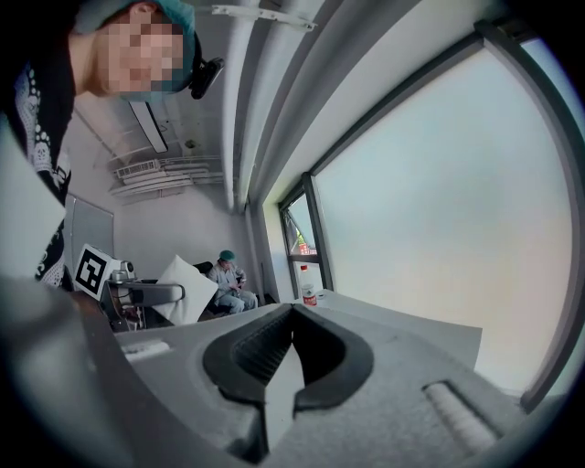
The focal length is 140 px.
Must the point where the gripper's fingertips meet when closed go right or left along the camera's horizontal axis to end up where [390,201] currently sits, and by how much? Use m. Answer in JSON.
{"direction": "right", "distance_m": 0.574}

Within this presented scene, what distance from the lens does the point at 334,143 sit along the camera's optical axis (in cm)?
92.1

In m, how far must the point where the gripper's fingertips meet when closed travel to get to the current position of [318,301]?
0.665

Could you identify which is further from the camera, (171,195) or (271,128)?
(171,195)

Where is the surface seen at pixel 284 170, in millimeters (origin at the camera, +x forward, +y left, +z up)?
(1199, 92, 597)

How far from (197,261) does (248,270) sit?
41.28 inches

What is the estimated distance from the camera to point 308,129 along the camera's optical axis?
73.2 cm

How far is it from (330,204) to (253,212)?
1836 mm

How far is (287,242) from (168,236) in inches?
97.89

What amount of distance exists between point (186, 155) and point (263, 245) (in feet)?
7.878

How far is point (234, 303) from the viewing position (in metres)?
1.530

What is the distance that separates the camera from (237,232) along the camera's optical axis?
9.051ft

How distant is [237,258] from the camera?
2699mm

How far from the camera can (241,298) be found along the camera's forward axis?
5.512 ft

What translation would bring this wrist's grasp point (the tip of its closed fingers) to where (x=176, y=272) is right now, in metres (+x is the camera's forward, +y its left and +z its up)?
(0.068, 0.179, -0.006)

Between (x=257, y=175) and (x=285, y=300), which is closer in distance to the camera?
(x=257, y=175)

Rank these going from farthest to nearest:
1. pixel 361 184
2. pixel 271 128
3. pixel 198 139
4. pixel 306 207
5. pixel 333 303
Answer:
pixel 198 139
pixel 306 207
pixel 271 128
pixel 361 184
pixel 333 303

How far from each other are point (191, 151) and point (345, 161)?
2842 millimetres

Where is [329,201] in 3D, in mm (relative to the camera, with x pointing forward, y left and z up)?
(1220, -318, 308)

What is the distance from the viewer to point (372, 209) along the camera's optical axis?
83.7 cm

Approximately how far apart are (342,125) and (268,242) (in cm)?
169.2

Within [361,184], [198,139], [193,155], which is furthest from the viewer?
[193,155]

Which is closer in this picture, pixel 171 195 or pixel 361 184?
pixel 361 184

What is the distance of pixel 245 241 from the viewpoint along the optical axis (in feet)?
9.177

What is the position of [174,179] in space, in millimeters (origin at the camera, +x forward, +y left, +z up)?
(2040, 2308, 1067)

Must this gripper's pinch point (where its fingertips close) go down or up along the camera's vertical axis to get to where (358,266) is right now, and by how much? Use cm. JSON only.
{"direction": "down", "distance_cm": 19.1}

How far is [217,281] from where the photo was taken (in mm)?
1655
